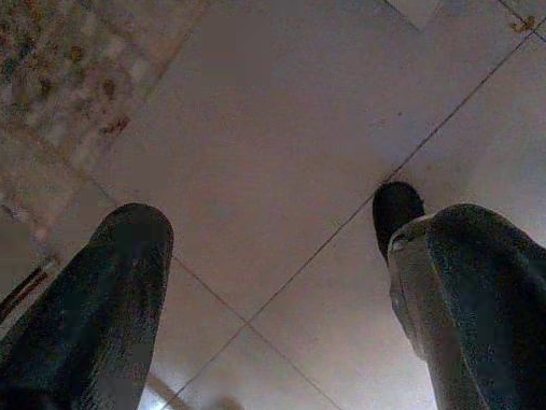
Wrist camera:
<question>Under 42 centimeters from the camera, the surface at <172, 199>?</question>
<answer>no</answer>
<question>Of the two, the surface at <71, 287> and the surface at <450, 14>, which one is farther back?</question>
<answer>surface at <450, 14></answer>
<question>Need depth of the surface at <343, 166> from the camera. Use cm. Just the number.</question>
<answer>61.2</answer>
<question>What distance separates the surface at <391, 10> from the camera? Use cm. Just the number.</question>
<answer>56.9</answer>
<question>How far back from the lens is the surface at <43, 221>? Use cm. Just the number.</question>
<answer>74.0</answer>
